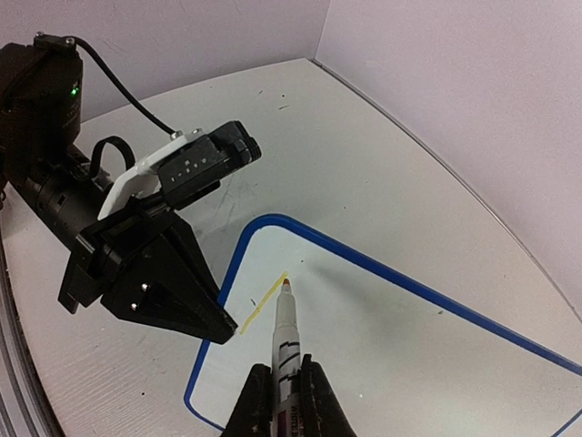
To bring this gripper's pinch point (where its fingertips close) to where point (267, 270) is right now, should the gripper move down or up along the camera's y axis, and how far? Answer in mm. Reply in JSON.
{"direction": "up", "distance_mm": 24}

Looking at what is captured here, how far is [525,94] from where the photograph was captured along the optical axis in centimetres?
39.5

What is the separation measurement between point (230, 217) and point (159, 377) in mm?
213

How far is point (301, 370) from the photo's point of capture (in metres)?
0.086

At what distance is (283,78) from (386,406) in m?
0.620

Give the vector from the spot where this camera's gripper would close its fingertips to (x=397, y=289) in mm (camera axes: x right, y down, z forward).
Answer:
(55, -16, 55)

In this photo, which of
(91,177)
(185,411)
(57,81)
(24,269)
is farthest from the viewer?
(24,269)

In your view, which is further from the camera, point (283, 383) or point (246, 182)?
point (246, 182)

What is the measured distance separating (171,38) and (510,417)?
2.246 feet

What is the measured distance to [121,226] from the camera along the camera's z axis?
157 millimetres

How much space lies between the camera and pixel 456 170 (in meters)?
0.573

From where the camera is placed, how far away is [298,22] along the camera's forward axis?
62.9 cm

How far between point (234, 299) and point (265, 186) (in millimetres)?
275

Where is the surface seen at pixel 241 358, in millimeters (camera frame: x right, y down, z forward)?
(-28, 93, 195)

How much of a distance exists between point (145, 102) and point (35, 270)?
351mm

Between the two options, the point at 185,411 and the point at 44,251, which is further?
the point at 44,251

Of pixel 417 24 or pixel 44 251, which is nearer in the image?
pixel 44 251

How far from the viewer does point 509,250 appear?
1.483 feet

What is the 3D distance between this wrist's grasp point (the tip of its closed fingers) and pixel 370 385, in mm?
109

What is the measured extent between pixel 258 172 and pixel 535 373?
0.405 m

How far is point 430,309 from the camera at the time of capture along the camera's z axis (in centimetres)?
14.7

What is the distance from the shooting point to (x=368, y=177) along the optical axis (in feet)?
1.594

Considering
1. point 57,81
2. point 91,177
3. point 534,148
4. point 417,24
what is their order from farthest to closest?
point 417,24, point 534,148, point 91,177, point 57,81

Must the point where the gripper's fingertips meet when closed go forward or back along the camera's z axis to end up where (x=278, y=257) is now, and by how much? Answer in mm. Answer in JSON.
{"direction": "forward", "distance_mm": 69}

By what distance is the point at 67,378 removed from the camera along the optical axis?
246 mm

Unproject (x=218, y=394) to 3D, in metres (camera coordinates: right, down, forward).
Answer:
(-0.051, 0.138, 0.218)

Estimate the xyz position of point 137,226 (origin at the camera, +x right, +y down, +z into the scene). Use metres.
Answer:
(-0.083, 0.004, 0.166)
